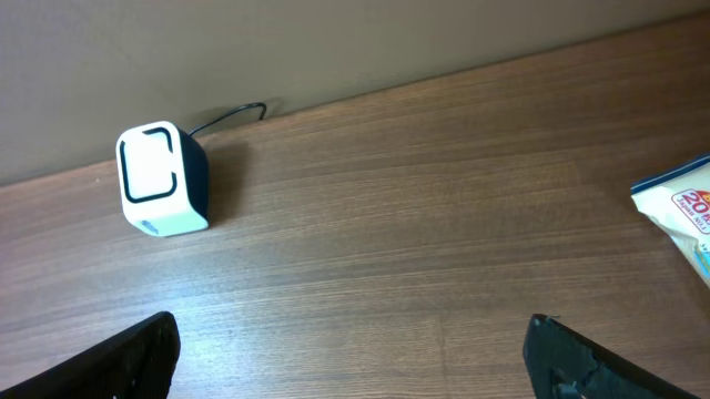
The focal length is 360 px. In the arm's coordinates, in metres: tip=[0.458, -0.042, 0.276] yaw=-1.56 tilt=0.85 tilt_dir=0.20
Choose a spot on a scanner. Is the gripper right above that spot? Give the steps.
Scanner: pixel (163, 180)
Spot straight below the gripper: (414, 345)
Gap right in the picture ≈ -0.275 m
Gap up in the picture ≈ 0.176 m
Picture right, in the arm's axes = (cos(yaw), sin(yaw)) = (cos(-1.56), sin(-1.56)) = (0.011, -1.000)
Picture up, in the arm's axes = (-sin(yaw), cos(yaw)) = (1.000, 0.011)
Move = gap right × picture right + gap up × picture up = -0.275 × (0.011, -1.000) + 0.176 × (1.000, 0.011) = (0.173, 0.277) m
Target = tip + move = (0.458, -0.042) + (0.173, 0.277) = (0.631, 0.235) m
Length of the move = √(0.173² + 0.277²) = 0.327 m
Lined up (within 0.02 m)? 0.327 ≥ 0.02, so no
